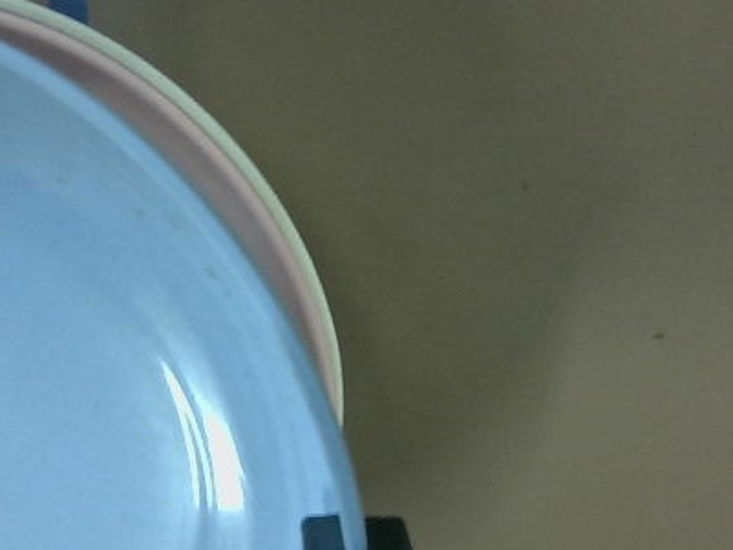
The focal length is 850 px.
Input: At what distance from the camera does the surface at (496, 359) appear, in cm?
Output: 22.8 cm or so.
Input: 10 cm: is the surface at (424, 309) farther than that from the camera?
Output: yes
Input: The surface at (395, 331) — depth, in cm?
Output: Close to 22.7 cm.
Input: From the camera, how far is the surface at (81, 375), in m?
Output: Depth: 0.212 m.
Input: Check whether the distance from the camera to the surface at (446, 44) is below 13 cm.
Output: no
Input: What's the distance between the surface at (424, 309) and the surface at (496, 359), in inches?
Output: 0.9 in or so.
